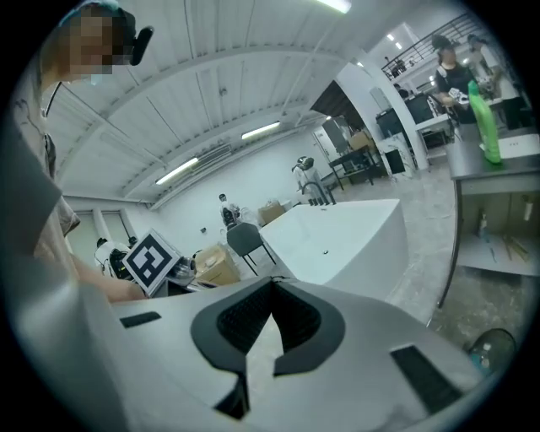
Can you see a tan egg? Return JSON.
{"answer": false}
If you measured straight from point 236,146 to point 284,224 with a ruler, what would you get, in meters? A rough figure will do. Return JSON.
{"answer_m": 3.4}
Point 180,213 to the bathtub at 337,240, how far, in meters? A rough figure will do. Return JSON.
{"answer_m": 4.4}
